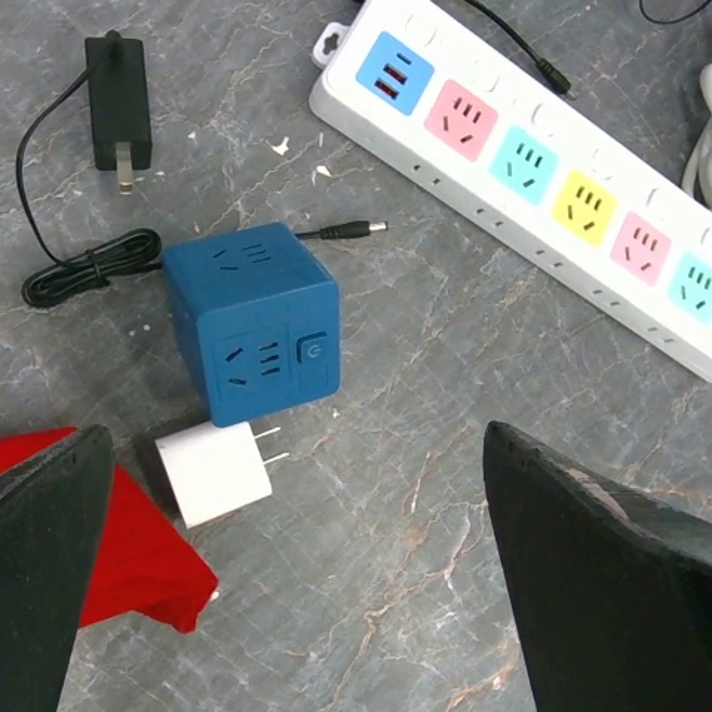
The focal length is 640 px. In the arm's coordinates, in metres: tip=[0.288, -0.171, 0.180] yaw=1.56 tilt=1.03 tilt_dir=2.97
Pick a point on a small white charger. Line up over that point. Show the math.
Small white charger: pixel (212, 460)
Going straight down, the gripper lands at: (219, 441)
Gap right in the picture ≈ -0.003 m
Gap up in the picture ≈ -0.008 m
Picture right, in the arm's axes = (cos(yaw), sin(yaw)) = (cos(1.56), sin(1.56)) = (0.011, 1.000)
Picture up, in the arm's axes = (-sin(yaw), cos(yaw)) = (-1.000, 0.011)
Move = gap right × picture right + gap up × picture up = -0.003 × (0.011, 1.000) + (-0.008) × (-1.000, 0.011) = (0.008, -0.003) m
Goal = tip + move = (0.288, -0.171) + (0.008, -0.003) = (0.296, -0.174) m
Distance to move = √(0.008² + (-0.003)²) = 0.009 m
Lined up before moving (within 0.02 m)? 0.009 < 0.02, so yes
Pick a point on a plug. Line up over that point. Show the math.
Plug: pixel (111, 52)
Going straight down, the gripper lands at: (219, 441)
Gap right in the picture ≈ -0.051 m
Gap up in the picture ≈ 0.170 m
Picture right, in the arm's axes = (cos(yaw), sin(yaw)) = (cos(1.56), sin(1.56)) = (0.011, 1.000)
Picture up, in the arm's axes = (-sin(yaw), cos(yaw)) = (-1.000, 0.011)
Move = gap right × picture right + gap up × picture up = -0.051 × (0.011, 1.000) + 0.170 × (-1.000, 0.011) = (-0.171, -0.049) m
Goal = tip + move = (0.288, -0.171) + (-0.171, -0.049) = (0.117, -0.220) m
Distance to move = √((-0.171)² + (-0.049)²) = 0.178 m
Lined up before moving (within 0.02 m)? 0.178 ≥ 0.02, so no
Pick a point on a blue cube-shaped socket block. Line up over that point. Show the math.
Blue cube-shaped socket block: pixel (252, 288)
Going straight down, the gripper lands at: (219, 441)
Gap right in the picture ≈ 0.006 m
Gap up in the picture ≈ 0.058 m
Picture right, in the arm's axes = (cos(yaw), sin(yaw)) = (cos(1.56), sin(1.56)) = (0.011, 1.000)
Picture up, in the arm's axes = (-sin(yaw), cos(yaw)) = (-1.000, 0.011)
Move = gap right × picture right + gap up × picture up = 0.006 × (0.011, 1.000) + 0.058 × (-1.000, 0.011) = (-0.058, 0.007) m
Goal = tip + move = (0.288, -0.171) + (-0.058, 0.007) = (0.230, -0.164) m
Distance to move = √((-0.058)² + 0.007²) = 0.058 m
Lined up before moving (within 0.02 m)? 0.058 ≥ 0.02, so no
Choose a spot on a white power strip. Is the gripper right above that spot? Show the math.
White power strip: pixel (417, 89)
Going straight down, the gripper lands at: (219, 441)
Gap right in the picture ≈ 0.098 m
Gap up in the picture ≈ 0.177 m
Picture right, in the arm's axes = (cos(yaw), sin(yaw)) = (cos(1.56), sin(1.56)) = (0.011, 1.000)
Picture up, in the arm's axes = (-sin(yaw), cos(yaw)) = (-1.000, 0.011)
Move = gap right × picture right + gap up × picture up = 0.098 × (0.011, 1.000) + 0.177 × (-1.000, 0.011) = (-0.176, 0.100) m
Goal = tip + move = (0.288, -0.171) + (-0.176, 0.100) = (0.112, -0.071) m
Distance to move = √((-0.176)² + 0.100²) = 0.202 m
Lined up (within 0.02 m)? 0.202 ≥ 0.02, so no
